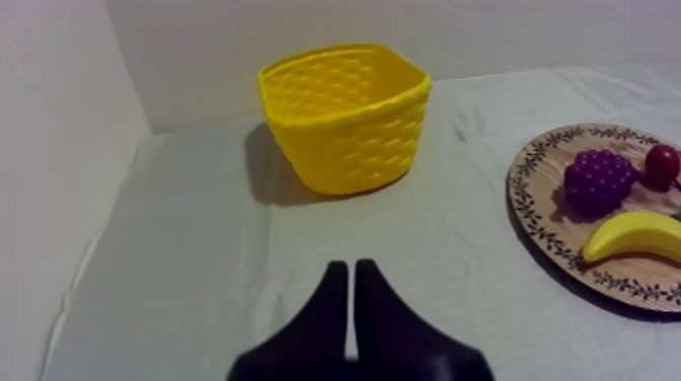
[request] Distance from camera to point (284, 221) minus distance to the grapes located at (598, 179): what is it?
a) 19.1 cm b) 10.7 cm
[reply] b) 10.7 cm
[request] Point (510, 264) closer than point (67, 145)?
a) Yes b) No
[reply] a) Yes
[request] Please estimate how far point (634, 321) lies from the basket located at (355, 147).
a) 32.8 cm b) 17.8 cm
[reply] a) 32.8 cm
[request] What is the distance between the camera and the basket located at (355, 147)?
a) 60.0 cm b) 88.4 cm c) 40.8 cm d) 130.0 cm
[reply] c) 40.8 cm
